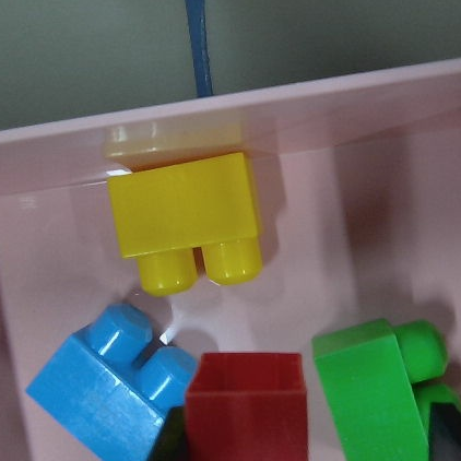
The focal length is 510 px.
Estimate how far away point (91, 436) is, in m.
0.240
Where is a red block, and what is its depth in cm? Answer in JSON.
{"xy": [245, 398], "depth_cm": 14.5}
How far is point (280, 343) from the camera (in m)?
0.261
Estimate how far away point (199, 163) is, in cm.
22.3
